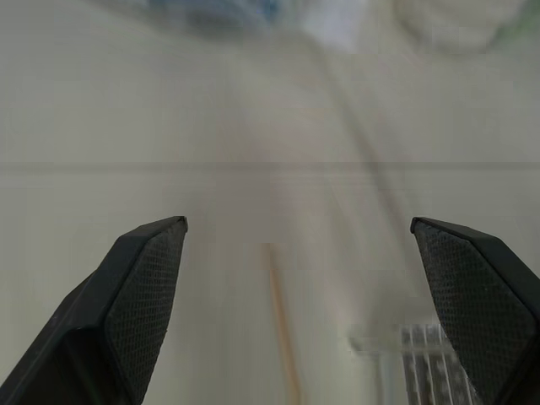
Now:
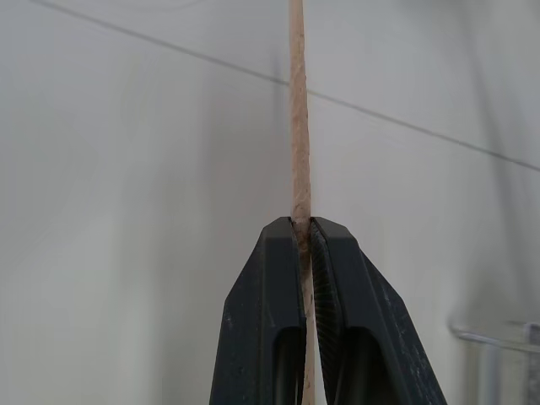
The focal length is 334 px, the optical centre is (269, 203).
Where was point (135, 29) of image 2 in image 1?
[20, 167]
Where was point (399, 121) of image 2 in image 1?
[281, 172]
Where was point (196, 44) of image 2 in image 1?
[77, 163]
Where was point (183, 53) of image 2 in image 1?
[66, 175]
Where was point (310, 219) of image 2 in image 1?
on the gripper
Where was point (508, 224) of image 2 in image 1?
[407, 233]
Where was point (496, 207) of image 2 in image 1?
[392, 220]
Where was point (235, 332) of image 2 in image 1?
on the gripper
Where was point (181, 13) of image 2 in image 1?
[61, 141]
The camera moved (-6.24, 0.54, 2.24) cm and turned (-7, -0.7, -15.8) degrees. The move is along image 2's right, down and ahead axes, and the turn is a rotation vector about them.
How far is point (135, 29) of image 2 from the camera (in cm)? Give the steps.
Match in image 1: (20, 167)
Lens distortion: small
Without the rotation = (20, 167) rotated by (7, 0.7, 15.8) degrees = (43, 58)
Parallax in x = 43 - 135 = -92 px
Pixels from centre = 43 - 269 = -226 px
Depth = (focal length * move right - pixels from centre * move ahead) / parallax = (334 * (-6.24) - (-226) * 2.24) / (-92) = (-2084.16 - (-506.24)) / (-92) = -1577.92 / (-92) = 17.2 cm
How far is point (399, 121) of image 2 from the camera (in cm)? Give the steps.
Match in image 1: (281, 172)
Lens distortion: small
Without the rotation = (281, 172) rotated by (7, 0.7, 15.8) degrees = (299, 136)
Parallax in x = 299 - 399 = -100 px
Pixels from centre = 299 - 269 = 30 px
Depth = (focal length * move right - pixels from centre * move ahead) / parallax = (334 * (-6.24) - 30 * 2.24) / (-100) = (-2084.16 - 67.2) / (-100) = -2151.36 / (-100) = 21.5 cm
